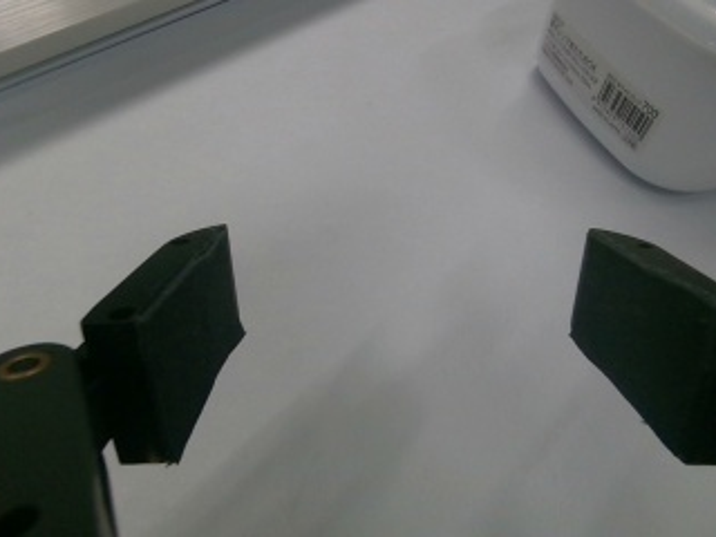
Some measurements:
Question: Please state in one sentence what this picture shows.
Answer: The picture shows two dark gripper fingers above a plain, pale surface, with part of a white object bearing a barcode label at the upper right and a metallic-looking edge at the upper left.

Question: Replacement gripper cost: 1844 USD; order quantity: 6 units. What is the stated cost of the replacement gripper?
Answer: The stated cost of the replacement gripper is 1844 USD.

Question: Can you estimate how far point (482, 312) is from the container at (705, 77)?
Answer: Around 9.9 cm.

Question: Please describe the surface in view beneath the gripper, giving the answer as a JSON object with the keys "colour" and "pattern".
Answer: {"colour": "white", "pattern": "plain"}

